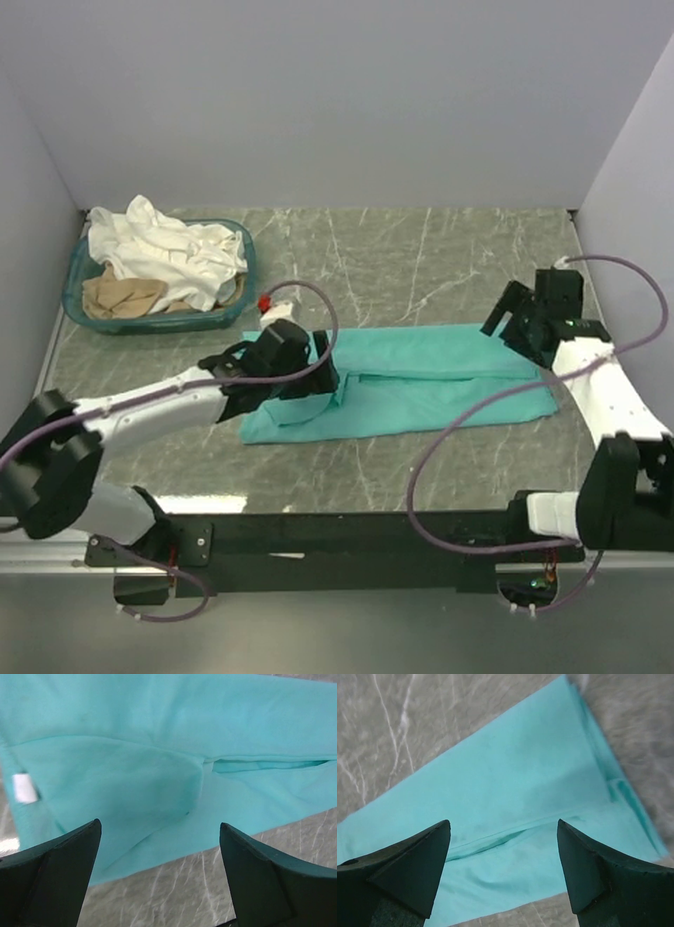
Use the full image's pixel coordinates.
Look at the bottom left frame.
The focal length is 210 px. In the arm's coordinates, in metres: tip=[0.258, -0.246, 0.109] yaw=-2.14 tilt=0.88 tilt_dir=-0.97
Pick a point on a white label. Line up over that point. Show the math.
White label: pixel (24, 786)
Where the gripper would land: (126, 810)
Offset right in the image ≈ -0.097 m
Offset up in the image ≈ 0.026 m
Image right, in the arm's axes = (cos(yaw), sin(yaw)) = (cos(-2.14), sin(-2.14)) = (-0.539, -0.842)
Image up, in the arm's axes = (-sin(yaw), cos(yaw)) = (0.842, -0.539)
Move = offset right · image right + offset up · image up = -0.097 · (-0.539, -0.842) + 0.026 · (0.842, -0.539) = (0.074, 0.068) m
New position = tip + move = (0.258, -0.246) + (0.074, 0.068) = (0.332, -0.178) m
Length of the move = √(0.074² + 0.068²) = 0.100 m
Lined up to begin with (within 0.02 m)? 0.100 ≥ 0.02, so no
